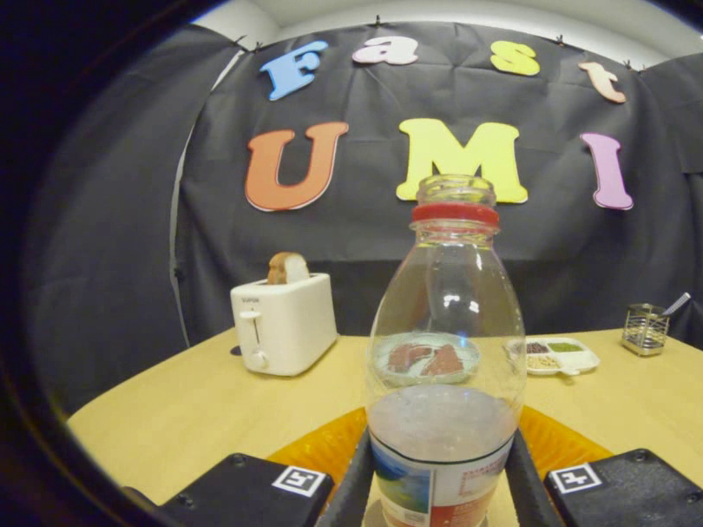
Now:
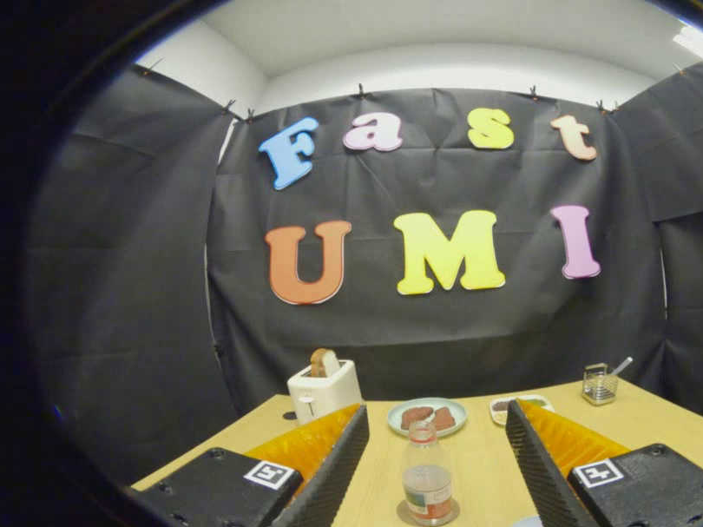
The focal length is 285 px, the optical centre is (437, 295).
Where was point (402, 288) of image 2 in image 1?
[401, 192]
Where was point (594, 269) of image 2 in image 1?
[627, 202]
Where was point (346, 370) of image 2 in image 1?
[315, 281]
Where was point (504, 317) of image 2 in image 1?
[525, 239]
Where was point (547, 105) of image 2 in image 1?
[573, 52]
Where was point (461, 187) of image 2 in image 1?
[480, 102]
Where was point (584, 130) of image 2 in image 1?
[613, 78]
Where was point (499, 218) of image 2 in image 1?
[522, 134]
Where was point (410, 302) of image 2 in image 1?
[410, 210]
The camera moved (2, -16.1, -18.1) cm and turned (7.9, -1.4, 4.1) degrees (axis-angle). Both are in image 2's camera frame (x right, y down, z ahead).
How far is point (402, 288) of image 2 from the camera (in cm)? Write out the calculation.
Same point in image 1: (401, 192)
Lens distortion: too large to triangulate
Depth ≈ 87.6 cm
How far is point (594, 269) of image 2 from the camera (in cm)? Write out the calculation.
Same point in image 1: (627, 202)
Lens distortion: too large to triangulate
Depth ≈ 91.6 cm
